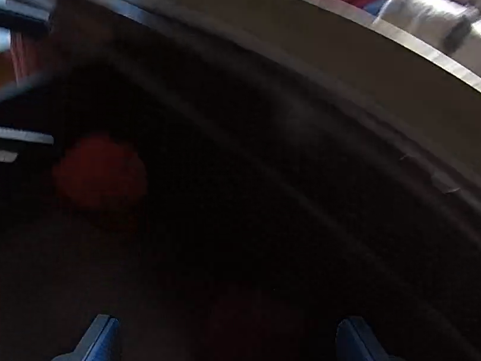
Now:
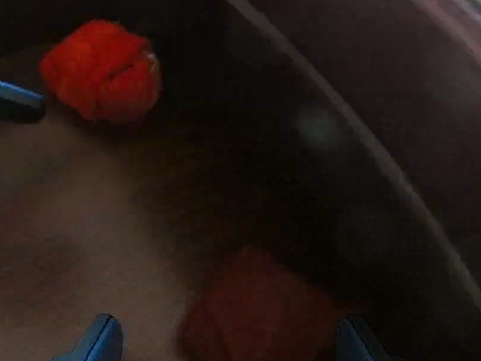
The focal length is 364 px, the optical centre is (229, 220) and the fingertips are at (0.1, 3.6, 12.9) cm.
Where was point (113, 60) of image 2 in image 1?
[107, 160]
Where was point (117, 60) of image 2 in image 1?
[111, 160]
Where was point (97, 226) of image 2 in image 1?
[114, 286]
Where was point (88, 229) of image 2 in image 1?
[107, 288]
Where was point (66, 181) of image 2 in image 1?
[85, 257]
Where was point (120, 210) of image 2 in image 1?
[129, 272]
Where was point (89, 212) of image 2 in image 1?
[107, 276]
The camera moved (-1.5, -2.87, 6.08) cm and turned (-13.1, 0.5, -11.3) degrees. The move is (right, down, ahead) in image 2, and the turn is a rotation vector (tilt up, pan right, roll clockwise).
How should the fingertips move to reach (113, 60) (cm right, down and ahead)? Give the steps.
In image 1: (107, 160)
Lens distortion: too large to triangulate
Depth ~ 17.2 cm
Right of the camera ~ -6.2 cm
Down from the camera ~ -8.5 cm
From the fingertips = (right, down, depth) - fingertips = (-6.2, -8.5, 17.2) - (0.1, 3.6, 12.9) = (-6.3, -12.1, 4.3) cm
Between the fingers? no
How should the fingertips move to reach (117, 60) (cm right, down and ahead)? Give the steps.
In image 1: (111, 160)
Lens distortion: too large to triangulate
Depth ~ 17.2 cm
Right of the camera ~ -5.9 cm
Down from the camera ~ -8.4 cm
From the fingertips = (right, down, depth) - fingertips = (-5.9, -8.4, 17.2) - (0.1, 3.6, 12.9) = (-6.0, -12.0, 4.3) cm
Between the fingers? no
